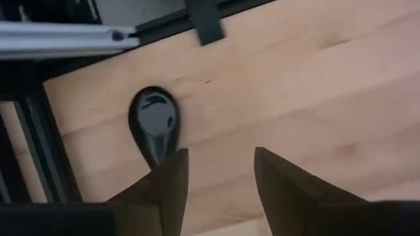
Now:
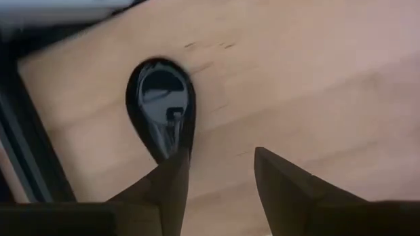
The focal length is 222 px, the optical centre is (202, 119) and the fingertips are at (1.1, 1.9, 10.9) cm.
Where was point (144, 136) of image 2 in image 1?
[140, 145]
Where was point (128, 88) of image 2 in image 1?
[131, 107]
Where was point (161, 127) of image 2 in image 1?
[153, 138]
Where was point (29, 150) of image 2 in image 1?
[48, 152]
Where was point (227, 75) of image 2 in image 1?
[206, 102]
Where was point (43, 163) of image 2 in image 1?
[57, 163]
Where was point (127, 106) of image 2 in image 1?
[129, 121]
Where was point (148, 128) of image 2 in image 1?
[144, 139]
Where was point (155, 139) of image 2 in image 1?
[148, 147]
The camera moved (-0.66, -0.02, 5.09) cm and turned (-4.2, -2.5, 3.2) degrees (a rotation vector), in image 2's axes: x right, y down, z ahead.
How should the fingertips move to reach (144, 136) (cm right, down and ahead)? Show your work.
Match in image 1: (140, 145)
Lens distortion: small
Without the rotation = (140, 145) rotated by (4.2, 2.5, -3.2) degrees = (152, 132)
Parallax in x = 152 - 144 = 8 px, too small to triangulate
Depth ≈ 15.2 cm
Right of the camera = (x - centre x) × depth / focal length = (144 - 202) × 15.2 / 222 = -4.0 cm
Down from the camera = (y - centre y) × depth / focal length = (136 - 119) × 15.2 / 222 = 1.2 cm
From the fingertips = (right, down, depth) - fingertips = (-4.0, 1.2, 15.2) - (1.1, 1.9, 10.9) = (-5.1, -0.7, 4.3) cm
Between the fingers? no
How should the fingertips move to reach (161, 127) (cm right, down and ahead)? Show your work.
Match in image 1: (153, 138)
Lens distortion: small
Without the rotation = (153, 138) rotated by (4.2, 2.5, -3.2) degrees = (164, 124)
Parallax in x = 164 - 161 = 3 px, too small to triangulate
Depth ≈ 15.2 cm
Right of the camera = (x - centre x) × depth / focal length = (161 - 202) × 15.2 / 222 = -2.8 cm
Down from the camera = (y - centre y) × depth / focal length = (127 - 119) × 15.2 / 222 = 0.5 cm
From the fingertips = (right, down, depth) - fingertips = (-2.8, 0.5, 15.2) - (1.1, 1.9, 10.9) = (-3.9, -1.4, 4.3) cm
Between the fingers? no
